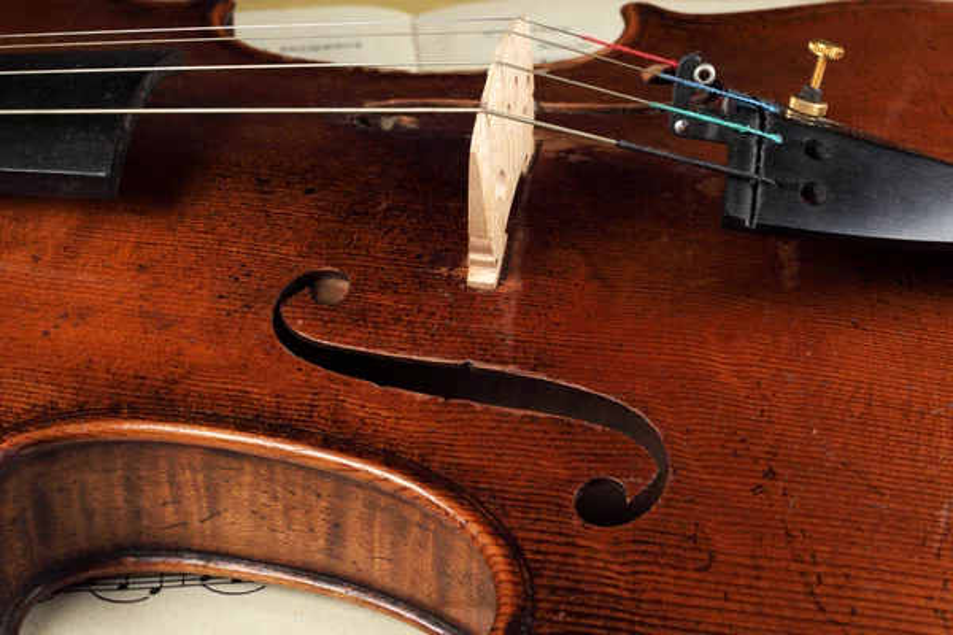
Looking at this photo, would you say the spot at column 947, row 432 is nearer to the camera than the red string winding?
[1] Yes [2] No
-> [1]
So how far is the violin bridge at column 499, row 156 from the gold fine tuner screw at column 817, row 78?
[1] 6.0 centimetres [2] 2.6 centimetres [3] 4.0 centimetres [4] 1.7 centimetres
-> [1]
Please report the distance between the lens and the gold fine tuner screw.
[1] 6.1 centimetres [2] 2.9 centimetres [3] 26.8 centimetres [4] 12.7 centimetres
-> [3]
